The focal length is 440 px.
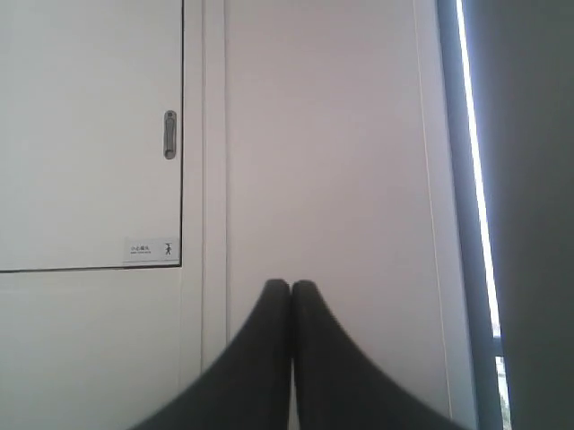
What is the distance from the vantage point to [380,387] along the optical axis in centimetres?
7.0

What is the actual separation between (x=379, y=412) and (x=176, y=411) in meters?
0.029

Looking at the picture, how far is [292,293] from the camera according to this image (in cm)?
11.1

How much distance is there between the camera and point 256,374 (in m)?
0.075

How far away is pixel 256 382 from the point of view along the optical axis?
7.2cm

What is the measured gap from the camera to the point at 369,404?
0.211 feet

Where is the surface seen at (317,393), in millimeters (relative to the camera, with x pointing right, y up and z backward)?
(5, -31, -69)

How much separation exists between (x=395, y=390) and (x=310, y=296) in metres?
0.038

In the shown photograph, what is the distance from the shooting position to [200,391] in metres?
0.069

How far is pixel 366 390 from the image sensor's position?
2.71 inches

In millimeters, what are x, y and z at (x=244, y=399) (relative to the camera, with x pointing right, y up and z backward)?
(-6, -31, -67)

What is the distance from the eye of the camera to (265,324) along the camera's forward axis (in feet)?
0.300

